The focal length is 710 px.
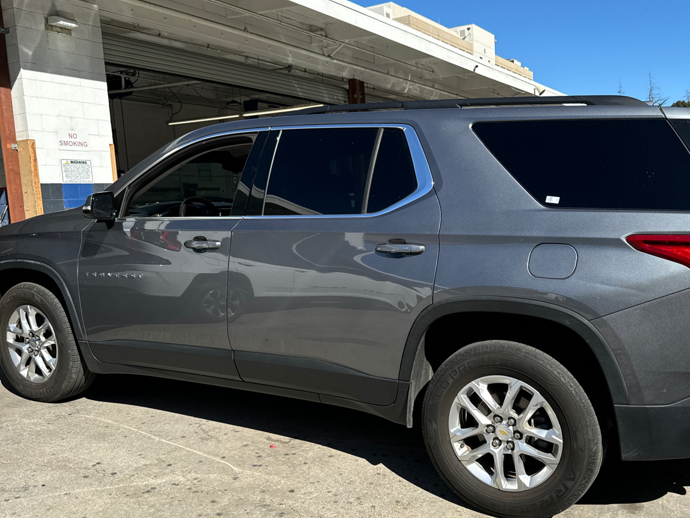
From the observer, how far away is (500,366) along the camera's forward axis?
10.2 feet

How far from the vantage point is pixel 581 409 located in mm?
2941

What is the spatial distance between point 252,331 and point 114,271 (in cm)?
117

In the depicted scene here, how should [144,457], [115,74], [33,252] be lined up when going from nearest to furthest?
[144,457] → [33,252] → [115,74]

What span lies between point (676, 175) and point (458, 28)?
44.4 metres

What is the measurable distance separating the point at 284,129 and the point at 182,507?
2091 mm

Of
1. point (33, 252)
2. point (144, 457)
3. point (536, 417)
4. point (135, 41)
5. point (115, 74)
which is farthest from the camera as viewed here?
point (115, 74)

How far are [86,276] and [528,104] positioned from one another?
9.78ft

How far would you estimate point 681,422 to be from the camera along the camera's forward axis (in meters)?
2.82

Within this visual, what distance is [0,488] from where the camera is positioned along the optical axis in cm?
368

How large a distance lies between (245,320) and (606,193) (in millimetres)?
1998

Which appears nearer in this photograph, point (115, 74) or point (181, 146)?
point (181, 146)

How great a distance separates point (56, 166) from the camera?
33.4 feet

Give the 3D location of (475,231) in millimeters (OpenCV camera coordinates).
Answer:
(596, -125, 3208)

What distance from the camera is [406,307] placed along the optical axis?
132 inches

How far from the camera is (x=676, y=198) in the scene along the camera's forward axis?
2.84 meters

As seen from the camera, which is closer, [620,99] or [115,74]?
[620,99]

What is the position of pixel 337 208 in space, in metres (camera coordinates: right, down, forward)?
(-0.04, -0.26, 3.68)

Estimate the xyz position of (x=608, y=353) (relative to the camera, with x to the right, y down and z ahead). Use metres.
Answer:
(1.10, 0.40, 2.89)

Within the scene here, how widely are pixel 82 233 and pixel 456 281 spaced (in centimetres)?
271

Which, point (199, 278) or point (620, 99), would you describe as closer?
point (620, 99)

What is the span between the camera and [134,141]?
68.2 ft

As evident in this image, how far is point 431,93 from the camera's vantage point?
21.9 metres
